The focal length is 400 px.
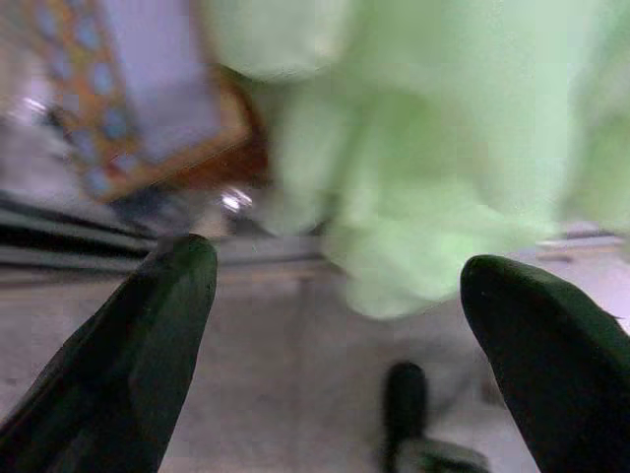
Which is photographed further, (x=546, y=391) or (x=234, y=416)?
(x=234, y=416)

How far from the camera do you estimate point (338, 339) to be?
64.2 cm

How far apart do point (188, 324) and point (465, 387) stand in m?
0.654

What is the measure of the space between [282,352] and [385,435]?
8.35 inches

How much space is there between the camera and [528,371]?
7.6cm

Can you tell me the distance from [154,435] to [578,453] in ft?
0.229

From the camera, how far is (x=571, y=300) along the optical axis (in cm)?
7.2

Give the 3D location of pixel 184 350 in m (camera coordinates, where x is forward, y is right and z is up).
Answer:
(0.080, -0.026, -0.023)

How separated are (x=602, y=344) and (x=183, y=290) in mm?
73

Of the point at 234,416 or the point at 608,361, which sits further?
the point at 234,416

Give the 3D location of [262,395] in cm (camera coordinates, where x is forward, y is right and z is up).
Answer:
(63.4, -8.6, -25.2)

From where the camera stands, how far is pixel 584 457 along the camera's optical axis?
0.063 m

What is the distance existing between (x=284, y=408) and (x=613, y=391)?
0.628 metres

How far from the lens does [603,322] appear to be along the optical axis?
0.067 meters

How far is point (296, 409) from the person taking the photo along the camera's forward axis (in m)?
0.626

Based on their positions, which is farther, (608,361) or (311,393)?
(311,393)

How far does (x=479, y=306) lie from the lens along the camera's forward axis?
96 millimetres

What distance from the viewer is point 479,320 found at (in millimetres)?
96

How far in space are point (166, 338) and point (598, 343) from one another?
7.1 cm

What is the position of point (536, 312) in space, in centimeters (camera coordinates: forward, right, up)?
(7.3, 4.0, -1.4)

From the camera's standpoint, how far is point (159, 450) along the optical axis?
71 millimetres
